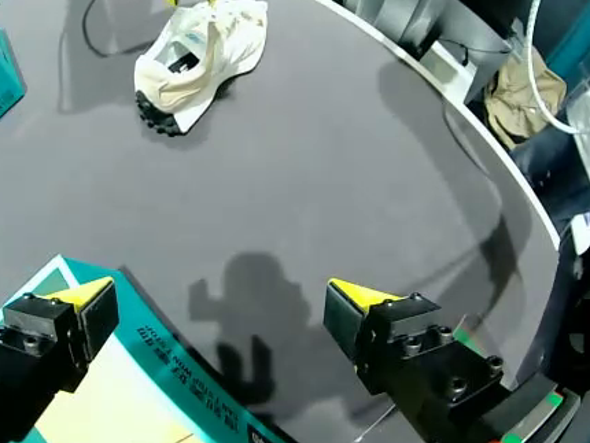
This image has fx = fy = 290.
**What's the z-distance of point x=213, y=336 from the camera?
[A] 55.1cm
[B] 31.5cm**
B

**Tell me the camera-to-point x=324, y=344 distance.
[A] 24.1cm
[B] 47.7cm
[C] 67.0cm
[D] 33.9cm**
D

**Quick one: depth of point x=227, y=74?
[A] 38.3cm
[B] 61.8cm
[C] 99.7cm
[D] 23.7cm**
A

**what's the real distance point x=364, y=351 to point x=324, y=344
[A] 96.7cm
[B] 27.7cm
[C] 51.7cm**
B

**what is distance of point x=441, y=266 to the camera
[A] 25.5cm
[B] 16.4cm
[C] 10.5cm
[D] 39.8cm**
D

